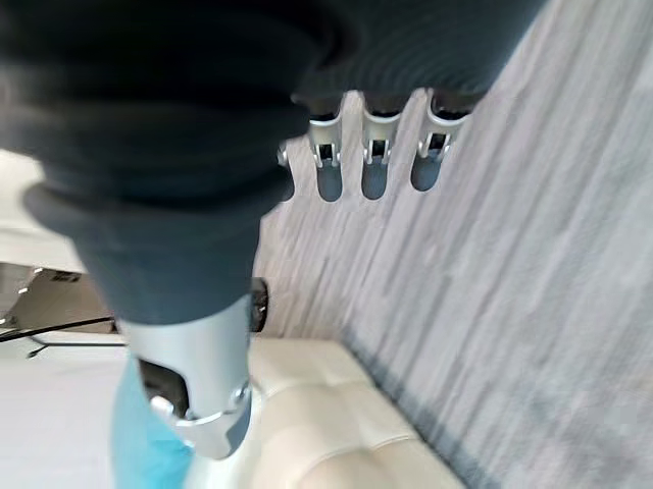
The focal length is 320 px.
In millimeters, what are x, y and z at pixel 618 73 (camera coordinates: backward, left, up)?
(-557, -541, 330)

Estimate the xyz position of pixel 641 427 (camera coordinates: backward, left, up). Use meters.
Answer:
(-0.442, -0.462, -0.234)

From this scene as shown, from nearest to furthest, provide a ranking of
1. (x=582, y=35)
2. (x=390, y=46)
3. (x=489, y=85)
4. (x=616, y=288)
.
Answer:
(x=390, y=46), (x=489, y=85), (x=616, y=288), (x=582, y=35)

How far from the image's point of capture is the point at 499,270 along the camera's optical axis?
26.28 inches

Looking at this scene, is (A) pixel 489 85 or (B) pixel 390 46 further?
(A) pixel 489 85

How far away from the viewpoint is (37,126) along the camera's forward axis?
3.9 cm

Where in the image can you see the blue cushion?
(148, 448)

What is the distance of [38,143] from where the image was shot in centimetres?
4.0

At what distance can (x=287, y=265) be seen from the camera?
57.20 inches

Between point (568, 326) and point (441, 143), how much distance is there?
1.866 ft

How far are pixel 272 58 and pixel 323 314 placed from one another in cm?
112.0

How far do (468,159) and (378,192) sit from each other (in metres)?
0.71

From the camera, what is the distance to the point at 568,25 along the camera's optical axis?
25.16 inches

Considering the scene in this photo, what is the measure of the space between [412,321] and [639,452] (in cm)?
44.5

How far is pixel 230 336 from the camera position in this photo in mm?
61

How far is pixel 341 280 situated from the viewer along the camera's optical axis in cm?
109.5

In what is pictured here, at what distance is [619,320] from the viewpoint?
48.6cm

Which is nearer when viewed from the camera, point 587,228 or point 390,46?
point 390,46
